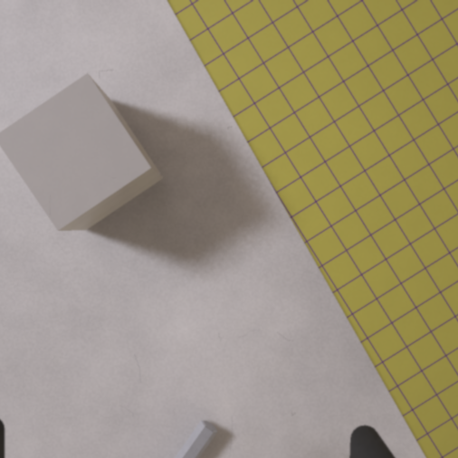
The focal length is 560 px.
The cube: nearer than 3.4 cm to the end effector's fingertips? (Y/N)
N

How far left/right, up/down and in/out from the fingertips is the point at (144, 195)? Roughly is fine.
The hand-frame displacement from the fingertips to the point at (144, 195) is 2 cm left, 6 cm up and 6 cm forward.

how far forward must the claw go to be level with the point at (339, 23)
Roughly is fine.
In the gripper's forward direction, the gap from the tips to the point at (339, 23) measures 7 cm.

sideways move needed to align with the point at (339, 23)? Roughly is fine.
In the left-right direction, the point at (339, 23) is displaced from the claw by 5 cm right.

How much higher or lower than the tool line is the point at (339, 23), as seen by the wrist camera? Roughly is fine.
Aligning the fingers with the point at (339, 23), as seen in the wrist camera, takes a vertical move of 11 cm up.

